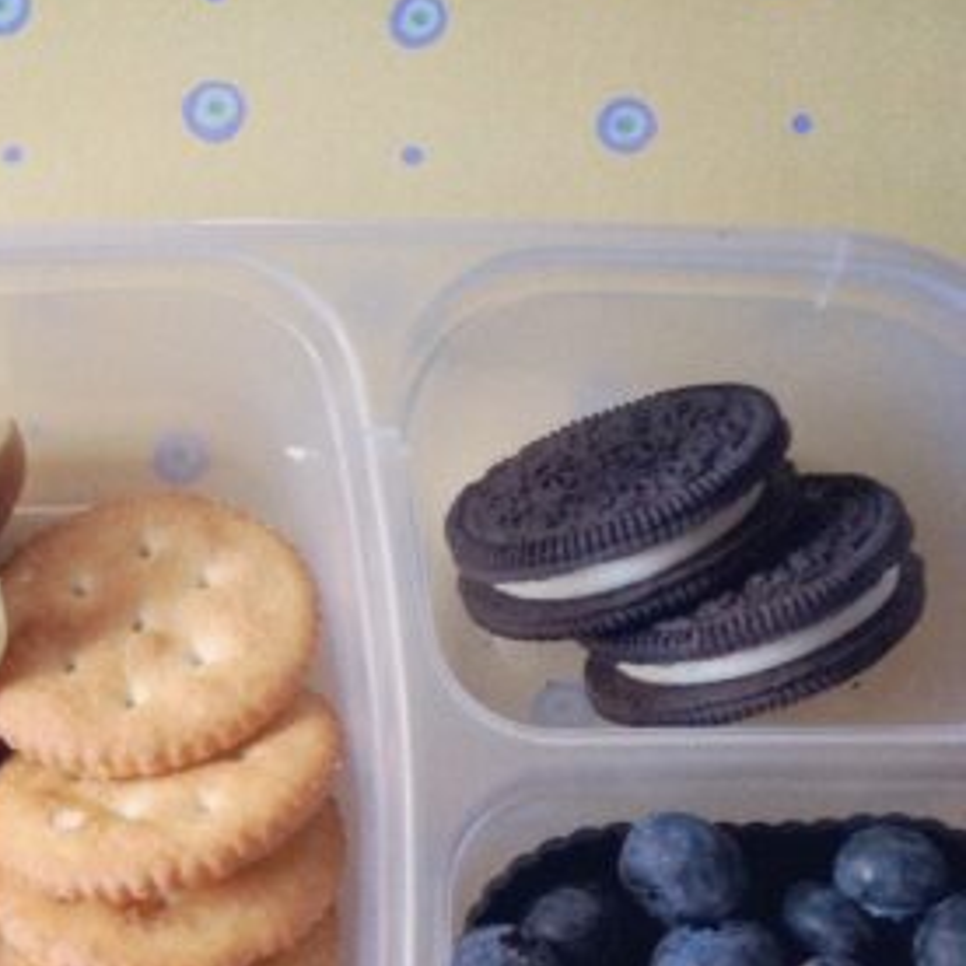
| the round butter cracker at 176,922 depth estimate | 406 mm |
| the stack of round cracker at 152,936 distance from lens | 404 mm |
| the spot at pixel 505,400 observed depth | 440 mm |
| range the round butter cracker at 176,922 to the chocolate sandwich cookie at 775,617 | 89 mm |
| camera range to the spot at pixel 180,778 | 410 mm |
